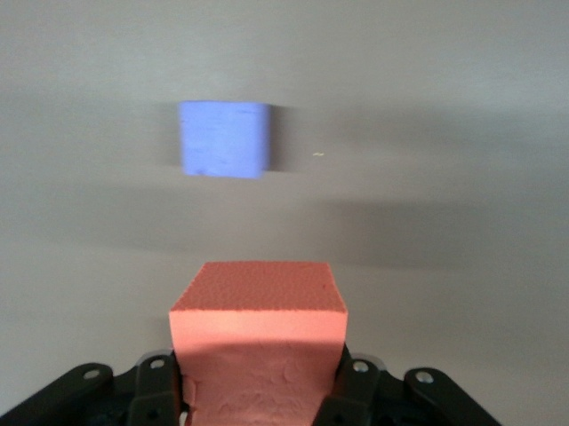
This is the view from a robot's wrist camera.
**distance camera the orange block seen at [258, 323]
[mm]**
Roughly 117 millimeters from the viewpoint.

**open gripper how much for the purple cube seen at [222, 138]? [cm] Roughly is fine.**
roughly 6 centimeters

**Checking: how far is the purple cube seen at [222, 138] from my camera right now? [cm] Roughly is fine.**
Somewhere near 27 centimeters.

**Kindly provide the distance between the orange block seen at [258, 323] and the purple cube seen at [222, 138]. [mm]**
Straight line: 181 millimeters.

